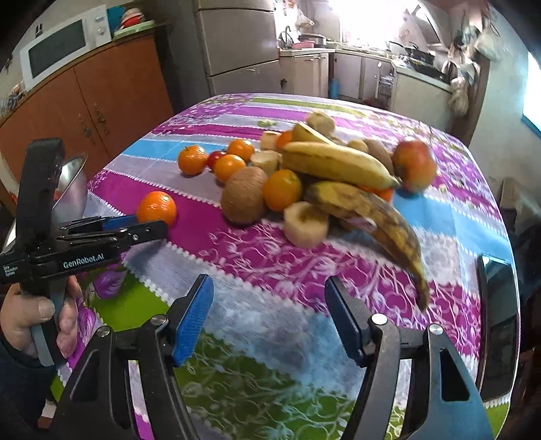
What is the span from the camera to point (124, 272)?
175mm

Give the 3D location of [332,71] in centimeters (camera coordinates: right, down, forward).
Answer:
(84.4, -208.8, 216.1)

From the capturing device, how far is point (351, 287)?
0.153 meters

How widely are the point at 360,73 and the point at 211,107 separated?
2635 mm

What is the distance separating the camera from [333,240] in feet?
0.601

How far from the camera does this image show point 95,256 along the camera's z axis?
0.337 ft

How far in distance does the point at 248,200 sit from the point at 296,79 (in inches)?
68.40

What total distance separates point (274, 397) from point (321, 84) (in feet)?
8.329

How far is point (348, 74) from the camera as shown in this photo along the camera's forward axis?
2115mm

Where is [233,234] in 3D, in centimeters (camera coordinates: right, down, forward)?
(-3.6, 0.9, 19.8)

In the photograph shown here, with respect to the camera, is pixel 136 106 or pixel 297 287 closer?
pixel 297 287

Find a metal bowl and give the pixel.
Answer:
[68,190]

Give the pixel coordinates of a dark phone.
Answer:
(497, 322)

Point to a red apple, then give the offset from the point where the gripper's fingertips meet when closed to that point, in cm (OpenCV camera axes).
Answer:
[414, 164], offset (15.9, -10.4, 5.3)

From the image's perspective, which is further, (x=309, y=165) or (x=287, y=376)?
(x=309, y=165)

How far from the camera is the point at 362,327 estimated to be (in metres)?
0.070

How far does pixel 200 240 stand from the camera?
197 mm

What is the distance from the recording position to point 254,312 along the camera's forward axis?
0.148 m

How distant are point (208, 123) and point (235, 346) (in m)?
0.419

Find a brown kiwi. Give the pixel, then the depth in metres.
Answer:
(243, 195), 0.187 metres

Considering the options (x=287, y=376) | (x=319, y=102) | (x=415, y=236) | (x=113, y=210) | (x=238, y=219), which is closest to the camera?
(x=287, y=376)
